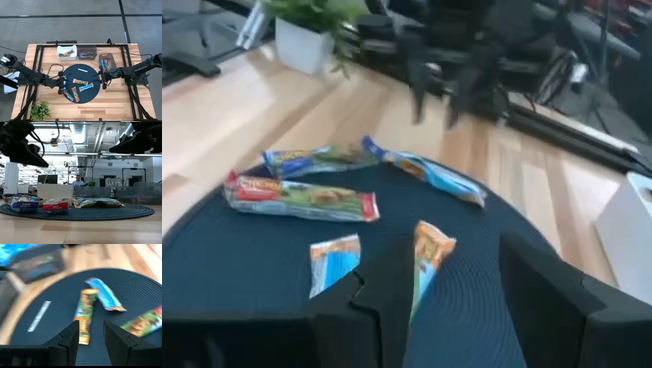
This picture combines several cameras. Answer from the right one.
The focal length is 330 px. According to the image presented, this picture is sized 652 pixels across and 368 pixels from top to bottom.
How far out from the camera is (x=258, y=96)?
1.436ft

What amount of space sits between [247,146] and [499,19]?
0.920ft

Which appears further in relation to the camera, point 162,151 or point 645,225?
point 645,225

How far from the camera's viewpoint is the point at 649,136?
11.769 ft

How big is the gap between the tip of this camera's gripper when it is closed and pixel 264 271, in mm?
198

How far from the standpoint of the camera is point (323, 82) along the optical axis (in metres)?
0.52

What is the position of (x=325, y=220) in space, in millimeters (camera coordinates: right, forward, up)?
(-74, 308, -33)

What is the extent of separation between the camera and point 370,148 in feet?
1.24

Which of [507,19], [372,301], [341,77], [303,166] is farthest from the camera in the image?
[341,77]

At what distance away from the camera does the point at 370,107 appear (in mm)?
511

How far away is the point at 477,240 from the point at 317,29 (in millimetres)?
373

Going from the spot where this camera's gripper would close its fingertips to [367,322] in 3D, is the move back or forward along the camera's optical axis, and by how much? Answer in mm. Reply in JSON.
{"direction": "back", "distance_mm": 54}

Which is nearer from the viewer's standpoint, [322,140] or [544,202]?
[322,140]

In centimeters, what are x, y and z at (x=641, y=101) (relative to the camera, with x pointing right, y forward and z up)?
(266.2, 360.6, 93.5)

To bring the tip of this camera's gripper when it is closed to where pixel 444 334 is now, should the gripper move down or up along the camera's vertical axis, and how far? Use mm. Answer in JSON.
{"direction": "down", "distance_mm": 99}

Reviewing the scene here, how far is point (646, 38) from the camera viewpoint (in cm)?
344.8

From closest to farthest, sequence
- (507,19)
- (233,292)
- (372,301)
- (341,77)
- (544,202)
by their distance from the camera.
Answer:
1. (372,301)
2. (233,292)
3. (507,19)
4. (544,202)
5. (341,77)

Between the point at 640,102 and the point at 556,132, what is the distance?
3.90 meters

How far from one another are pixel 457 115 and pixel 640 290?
27.2 centimetres

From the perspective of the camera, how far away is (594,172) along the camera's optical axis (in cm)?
58.5

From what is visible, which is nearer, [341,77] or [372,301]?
[372,301]

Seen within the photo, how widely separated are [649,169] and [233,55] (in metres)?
0.76

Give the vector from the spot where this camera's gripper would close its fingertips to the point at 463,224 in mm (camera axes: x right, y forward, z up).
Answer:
(46, 255, -25)

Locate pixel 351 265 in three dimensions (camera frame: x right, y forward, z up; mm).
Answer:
(-43, 261, -63)

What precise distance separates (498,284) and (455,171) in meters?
0.17

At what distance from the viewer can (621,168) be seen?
617 mm

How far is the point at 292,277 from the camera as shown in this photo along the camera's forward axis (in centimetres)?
25.8
